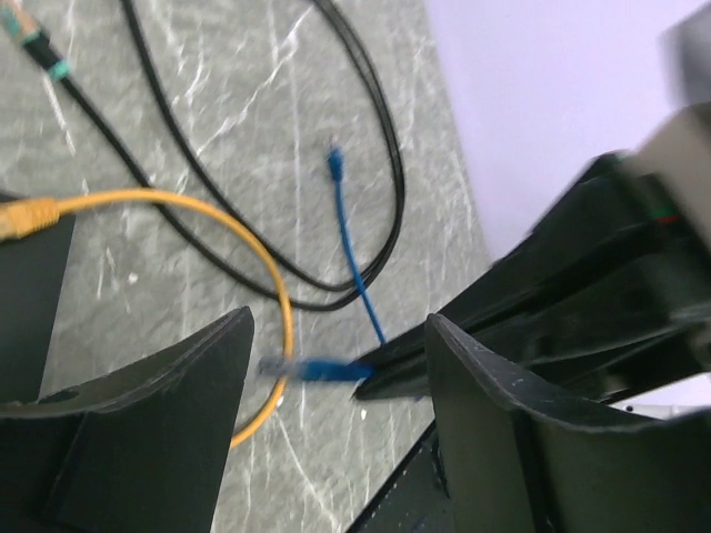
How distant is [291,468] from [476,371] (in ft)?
0.926

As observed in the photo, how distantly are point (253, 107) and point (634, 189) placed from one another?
302mm

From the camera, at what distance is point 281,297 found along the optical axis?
33.7 centimetres

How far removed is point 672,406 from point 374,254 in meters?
0.563

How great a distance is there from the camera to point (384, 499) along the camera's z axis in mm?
412

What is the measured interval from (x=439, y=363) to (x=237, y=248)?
231 millimetres

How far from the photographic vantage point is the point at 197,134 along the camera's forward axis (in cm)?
30.9

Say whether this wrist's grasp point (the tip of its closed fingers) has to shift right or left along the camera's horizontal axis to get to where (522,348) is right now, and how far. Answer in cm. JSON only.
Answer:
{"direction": "right", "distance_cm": 6.4}

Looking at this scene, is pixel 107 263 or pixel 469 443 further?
pixel 107 263

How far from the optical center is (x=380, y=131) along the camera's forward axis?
1.691 feet

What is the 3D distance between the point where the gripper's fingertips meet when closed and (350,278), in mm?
277

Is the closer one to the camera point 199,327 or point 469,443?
point 469,443

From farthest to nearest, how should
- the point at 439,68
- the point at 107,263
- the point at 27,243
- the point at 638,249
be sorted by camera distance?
1. the point at 439,68
2. the point at 107,263
3. the point at 27,243
4. the point at 638,249

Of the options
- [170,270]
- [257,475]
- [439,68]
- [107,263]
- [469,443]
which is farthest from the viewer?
[439,68]

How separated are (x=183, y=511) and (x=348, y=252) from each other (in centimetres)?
33.9

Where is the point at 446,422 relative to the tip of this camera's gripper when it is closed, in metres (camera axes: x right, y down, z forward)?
(0.030, 0.023, -0.034)

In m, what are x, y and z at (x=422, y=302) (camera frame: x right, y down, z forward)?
(0.084, 0.041, 0.534)

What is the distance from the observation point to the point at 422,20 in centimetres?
67.3

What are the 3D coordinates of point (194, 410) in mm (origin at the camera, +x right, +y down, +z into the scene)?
(-37, 33, 100)

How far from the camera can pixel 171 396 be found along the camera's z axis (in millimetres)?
87

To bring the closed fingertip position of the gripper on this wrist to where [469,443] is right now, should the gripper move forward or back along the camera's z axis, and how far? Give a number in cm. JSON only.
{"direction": "back", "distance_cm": 5.7}

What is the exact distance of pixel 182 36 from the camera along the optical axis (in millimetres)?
312

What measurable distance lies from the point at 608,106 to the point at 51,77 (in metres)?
0.677

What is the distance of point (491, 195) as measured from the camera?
0.759m

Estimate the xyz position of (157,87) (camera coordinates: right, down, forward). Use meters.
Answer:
(-0.130, -0.121, 0.286)

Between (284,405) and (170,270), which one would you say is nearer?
(170,270)

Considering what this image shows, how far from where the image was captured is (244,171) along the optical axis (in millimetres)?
340
